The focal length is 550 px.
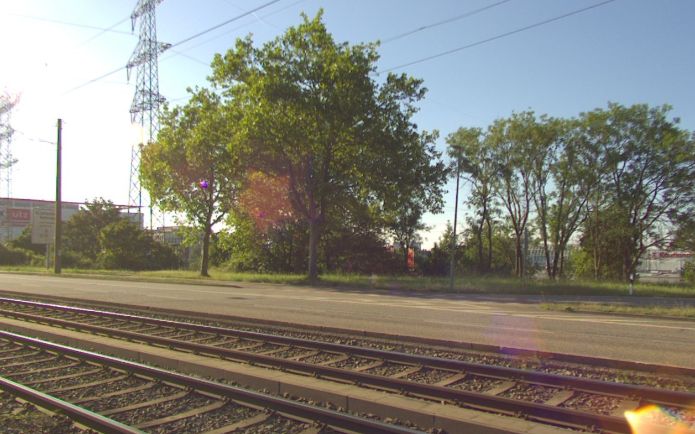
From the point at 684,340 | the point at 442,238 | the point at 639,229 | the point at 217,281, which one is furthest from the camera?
the point at 442,238

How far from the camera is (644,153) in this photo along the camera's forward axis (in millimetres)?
44175

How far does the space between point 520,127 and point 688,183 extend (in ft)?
43.9

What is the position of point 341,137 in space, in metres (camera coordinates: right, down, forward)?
(-0.31, -3.96, 28.56)

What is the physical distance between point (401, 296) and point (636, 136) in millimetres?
31548

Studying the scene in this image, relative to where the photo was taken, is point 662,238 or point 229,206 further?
point 662,238

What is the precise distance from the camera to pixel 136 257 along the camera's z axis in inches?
2297

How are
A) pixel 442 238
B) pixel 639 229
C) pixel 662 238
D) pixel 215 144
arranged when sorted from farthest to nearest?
pixel 442 238 > pixel 662 238 > pixel 639 229 > pixel 215 144

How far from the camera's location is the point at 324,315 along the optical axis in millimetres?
13881

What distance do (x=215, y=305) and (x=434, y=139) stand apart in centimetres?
1978

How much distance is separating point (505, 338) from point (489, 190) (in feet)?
127

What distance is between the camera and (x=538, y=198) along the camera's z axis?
54296mm

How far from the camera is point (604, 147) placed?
173 ft

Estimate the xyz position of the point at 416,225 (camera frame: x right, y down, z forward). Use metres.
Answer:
(6.23, 0.76, 50.75)

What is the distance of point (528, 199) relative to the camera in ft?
162

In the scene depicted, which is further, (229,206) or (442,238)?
(442,238)

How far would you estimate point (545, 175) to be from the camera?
172ft

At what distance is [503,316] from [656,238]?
4652cm

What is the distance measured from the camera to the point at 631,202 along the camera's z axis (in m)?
44.8

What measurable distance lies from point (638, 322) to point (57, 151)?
137 feet

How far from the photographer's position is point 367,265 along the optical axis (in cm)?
5703

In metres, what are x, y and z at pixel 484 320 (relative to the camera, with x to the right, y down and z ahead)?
(3.29, 2.46, 13.46)

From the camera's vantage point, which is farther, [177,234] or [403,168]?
[177,234]
